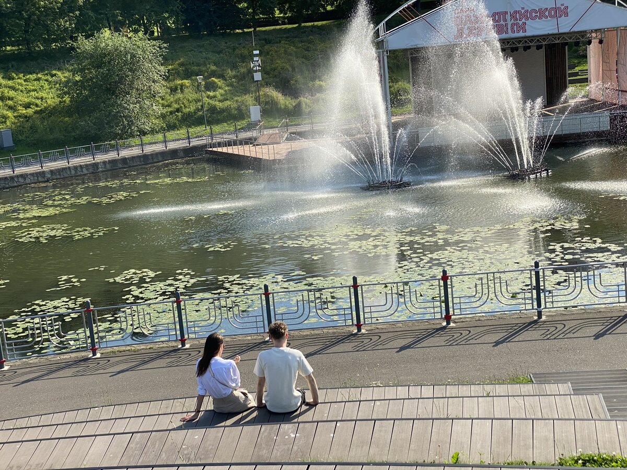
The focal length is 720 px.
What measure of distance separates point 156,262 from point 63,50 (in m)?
51.7

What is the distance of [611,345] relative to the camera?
1024 centimetres

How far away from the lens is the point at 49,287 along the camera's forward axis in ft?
63.2

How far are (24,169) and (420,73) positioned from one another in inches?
970

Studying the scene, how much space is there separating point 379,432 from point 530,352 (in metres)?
4.41

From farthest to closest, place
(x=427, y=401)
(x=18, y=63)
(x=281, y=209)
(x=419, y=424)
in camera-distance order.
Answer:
(x=18, y=63)
(x=281, y=209)
(x=427, y=401)
(x=419, y=424)

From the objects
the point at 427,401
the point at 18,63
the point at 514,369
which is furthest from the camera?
the point at 18,63

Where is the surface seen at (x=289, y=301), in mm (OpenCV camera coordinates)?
(-453, 1269, 13727)

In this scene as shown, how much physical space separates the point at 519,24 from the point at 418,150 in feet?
25.6

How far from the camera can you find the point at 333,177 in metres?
33.1

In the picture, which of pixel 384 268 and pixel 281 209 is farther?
pixel 281 209

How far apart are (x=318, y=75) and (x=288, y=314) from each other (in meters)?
49.6

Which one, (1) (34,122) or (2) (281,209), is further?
(1) (34,122)

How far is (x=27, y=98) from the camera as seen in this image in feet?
181

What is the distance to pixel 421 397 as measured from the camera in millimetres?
8438

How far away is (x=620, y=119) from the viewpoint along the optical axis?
36219mm

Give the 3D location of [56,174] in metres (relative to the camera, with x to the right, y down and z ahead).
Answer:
(-14.58, -3.45, 40.81)

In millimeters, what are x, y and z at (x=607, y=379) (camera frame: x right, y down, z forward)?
(3653, 1799, 8938)

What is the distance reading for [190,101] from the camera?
57.1 metres

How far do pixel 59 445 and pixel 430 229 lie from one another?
15.6m

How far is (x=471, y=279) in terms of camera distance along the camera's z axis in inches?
615

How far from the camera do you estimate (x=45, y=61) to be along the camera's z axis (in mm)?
63156

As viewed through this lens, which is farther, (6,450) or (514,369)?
(514,369)
